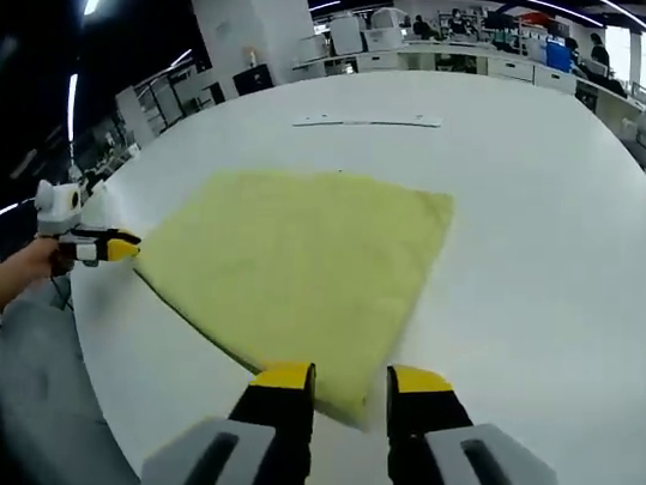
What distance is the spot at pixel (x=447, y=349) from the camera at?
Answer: 13.2 cm.
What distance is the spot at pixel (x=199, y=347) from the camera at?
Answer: 17.8 cm.
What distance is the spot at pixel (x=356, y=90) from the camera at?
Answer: 60.9 cm.
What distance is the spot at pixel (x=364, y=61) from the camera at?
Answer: 182.5 cm.
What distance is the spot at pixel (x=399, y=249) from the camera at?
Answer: 19.1 cm.
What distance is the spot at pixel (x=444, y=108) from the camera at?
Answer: 39.6 cm.
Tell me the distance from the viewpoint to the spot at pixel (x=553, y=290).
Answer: 12.7 cm.
